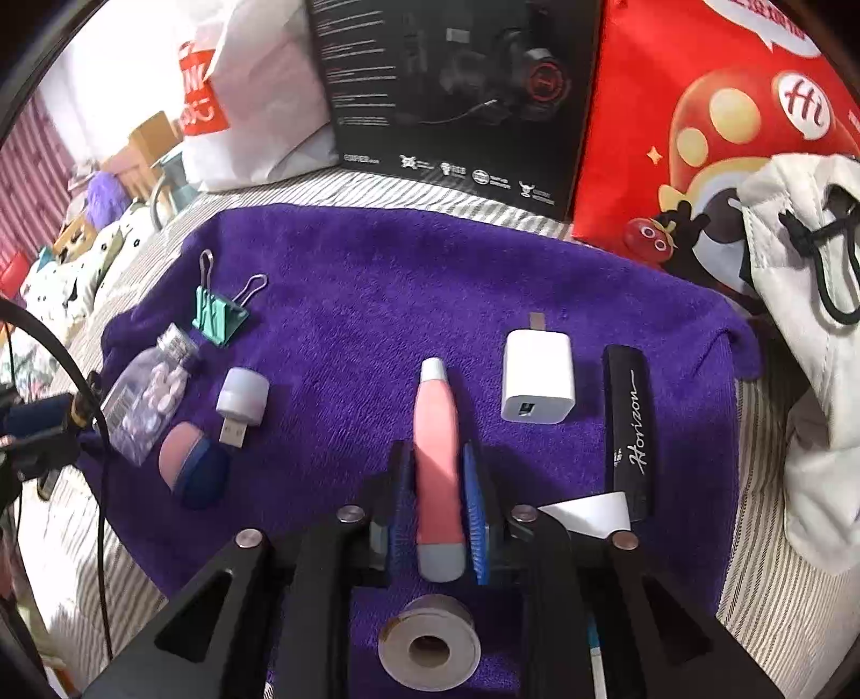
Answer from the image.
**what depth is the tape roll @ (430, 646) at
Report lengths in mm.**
71

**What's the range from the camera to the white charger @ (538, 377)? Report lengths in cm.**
11.4

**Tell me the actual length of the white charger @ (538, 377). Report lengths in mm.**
46

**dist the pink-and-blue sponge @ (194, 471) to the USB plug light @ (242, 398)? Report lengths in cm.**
4.2

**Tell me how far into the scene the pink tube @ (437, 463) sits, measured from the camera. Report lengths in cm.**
11.6

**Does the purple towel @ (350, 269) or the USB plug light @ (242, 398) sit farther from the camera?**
purple towel

